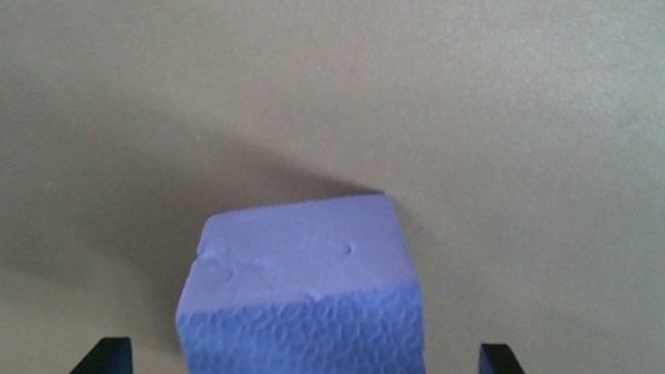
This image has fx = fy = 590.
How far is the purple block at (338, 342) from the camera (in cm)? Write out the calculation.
Actual span ≈ 5.5 cm
Edges: (188, 364), (421, 331)
Span in the image = sqrt((421 - 188)^2 + (364 - 331)^2) = 235 px
Depth = focal length * actual span / span in the image = 590 * 5.5 / 235 = 13.8 cm
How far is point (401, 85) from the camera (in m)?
0.18
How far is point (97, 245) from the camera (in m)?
0.19
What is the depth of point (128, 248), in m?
0.19
